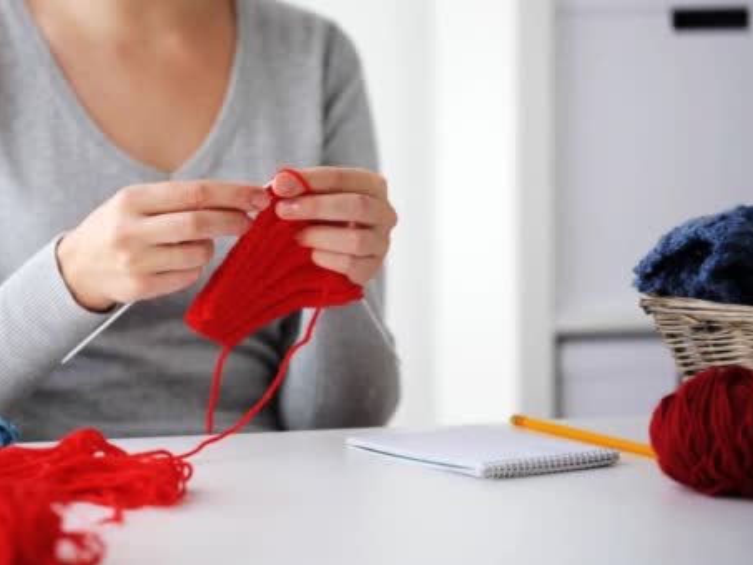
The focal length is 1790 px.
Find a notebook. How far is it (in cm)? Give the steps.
Pixel: (487, 449)
Edge pixels: (348, 442), (617, 459)
Size in the image = √((617 − 348)² + (459 − 442)²) = 270 px
Actual size ≈ 18.1 cm
Depth = focal length × actual size / size in the image = 1790 × 18.1 / 270 = 120.0 cm
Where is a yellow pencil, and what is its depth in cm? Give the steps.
Pixel: (582, 436)
Edge pixels: (512, 419), (654, 452)
Size in the image = √((654 − 512)² + (452 − 419)²) = 146 px
Actual size ≈ 10.6 cm
Depth = focal length × actual size / size in the image = 1790 × 10.6 / 146 = 130.0 cm
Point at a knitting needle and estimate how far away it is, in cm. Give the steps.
Pixel: (95, 333)
Edge pixels: (60, 364), (132, 303)
Size in the image = √((132 − 60)² + (364 − 303)²) = 94 px
Actual size ≈ 6.8 cm
Depth = focal length × actual size / size in the image = 1790 × 6.8 / 94 = 129.5 cm
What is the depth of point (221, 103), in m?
1.615
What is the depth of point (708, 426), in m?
1.095
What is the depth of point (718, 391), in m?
1.095
